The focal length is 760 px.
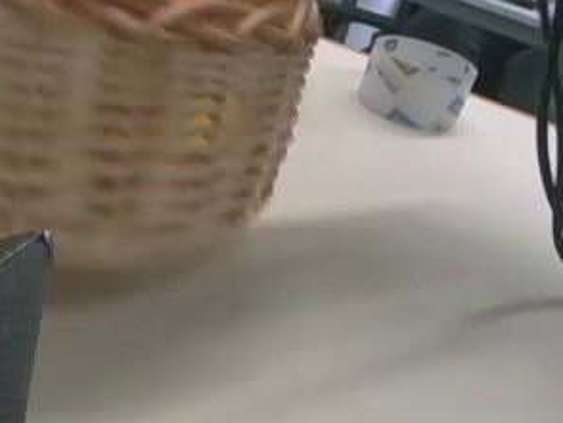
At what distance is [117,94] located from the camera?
0.231 metres

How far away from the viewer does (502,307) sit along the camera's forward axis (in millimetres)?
386

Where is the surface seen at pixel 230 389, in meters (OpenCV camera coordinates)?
(-0.019, 0.066, 0.280)

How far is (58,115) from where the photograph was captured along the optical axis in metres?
0.227

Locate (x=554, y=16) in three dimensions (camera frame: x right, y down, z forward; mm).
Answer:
(131, -95, 373)

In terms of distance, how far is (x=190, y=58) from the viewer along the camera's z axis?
0.781 feet

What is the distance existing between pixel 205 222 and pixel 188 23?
0.083m

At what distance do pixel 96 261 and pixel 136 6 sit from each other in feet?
0.305

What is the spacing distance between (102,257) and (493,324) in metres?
0.200

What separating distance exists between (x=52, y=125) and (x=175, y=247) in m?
0.077

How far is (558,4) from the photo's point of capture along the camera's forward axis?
0.363 meters

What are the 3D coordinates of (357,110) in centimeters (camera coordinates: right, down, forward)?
(5.8, -7.9, 59.2)

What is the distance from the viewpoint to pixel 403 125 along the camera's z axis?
59.2 cm

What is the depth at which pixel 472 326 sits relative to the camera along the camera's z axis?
36.6 centimetres

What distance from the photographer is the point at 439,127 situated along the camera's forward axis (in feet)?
2.005

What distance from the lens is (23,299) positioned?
8.7cm

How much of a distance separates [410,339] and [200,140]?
0.144m
